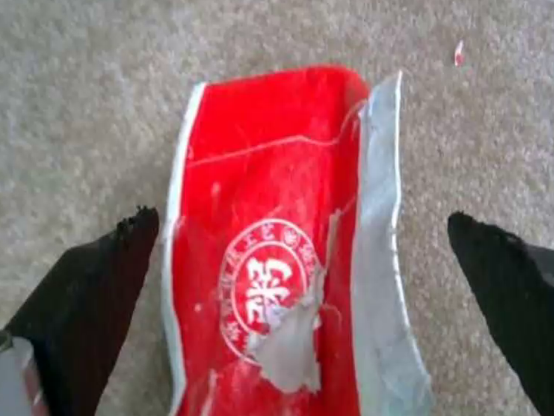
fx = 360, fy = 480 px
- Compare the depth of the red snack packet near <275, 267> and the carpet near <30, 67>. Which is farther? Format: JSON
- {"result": "carpet"}
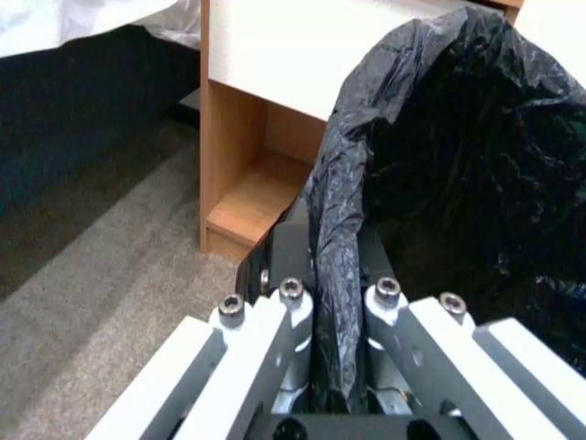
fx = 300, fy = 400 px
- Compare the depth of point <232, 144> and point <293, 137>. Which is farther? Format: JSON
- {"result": "point <293, 137>"}
